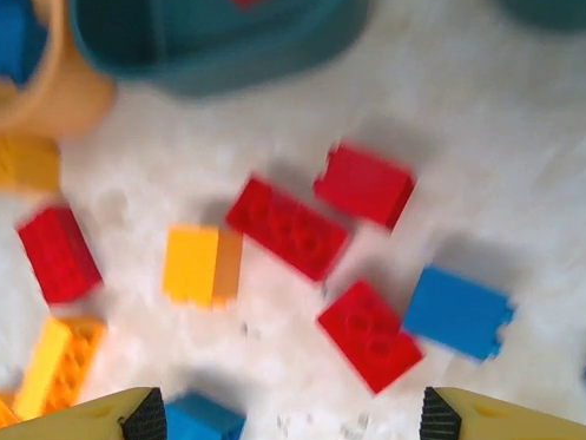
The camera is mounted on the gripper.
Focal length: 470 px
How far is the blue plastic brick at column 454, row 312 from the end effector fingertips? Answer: My estimate: 13.4 centimetres.
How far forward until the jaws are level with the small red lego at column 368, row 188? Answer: I'd say 14.3 centimetres.
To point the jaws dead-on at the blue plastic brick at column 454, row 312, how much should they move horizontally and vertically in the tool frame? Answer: You'd move 7.3 centimetres to the right and 4.8 centimetres down.
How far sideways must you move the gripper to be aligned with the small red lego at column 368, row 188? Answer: From here, 3.7 centimetres to the right.
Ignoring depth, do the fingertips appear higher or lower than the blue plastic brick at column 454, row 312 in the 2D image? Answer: In the 2D image, the fingertips appear lower than the blue plastic brick at column 454, row 312.
